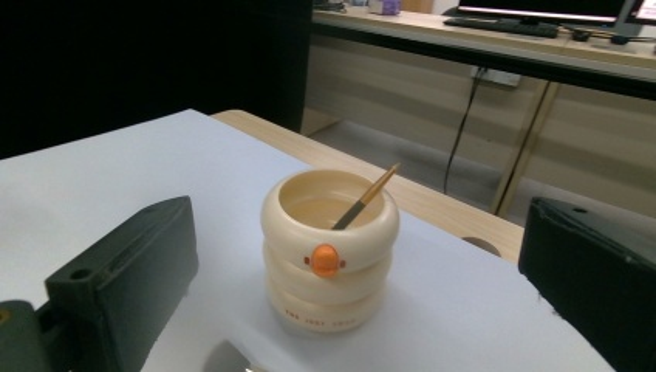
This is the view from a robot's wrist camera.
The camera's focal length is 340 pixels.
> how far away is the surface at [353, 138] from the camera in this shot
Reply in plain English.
Relative to the camera, the surface at [353, 138] sits at a depth of 2.127 meters.
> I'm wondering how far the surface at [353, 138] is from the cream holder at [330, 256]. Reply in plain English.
In the real scene, the cream holder at [330, 256] and the surface at [353, 138] are separated by 1.954 meters, point to point.
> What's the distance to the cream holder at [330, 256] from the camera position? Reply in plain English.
The range from the camera to the cream holder at [330, 256] is 0.209 meters.
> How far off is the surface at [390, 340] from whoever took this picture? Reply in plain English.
The photo places the surface at [390, 340] at a depth of 0.261 meters.
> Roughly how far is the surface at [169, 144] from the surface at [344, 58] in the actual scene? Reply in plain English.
Straight-line distance, the surface at [169, 144] to the surface at [344, 58]: 1.278 meters.
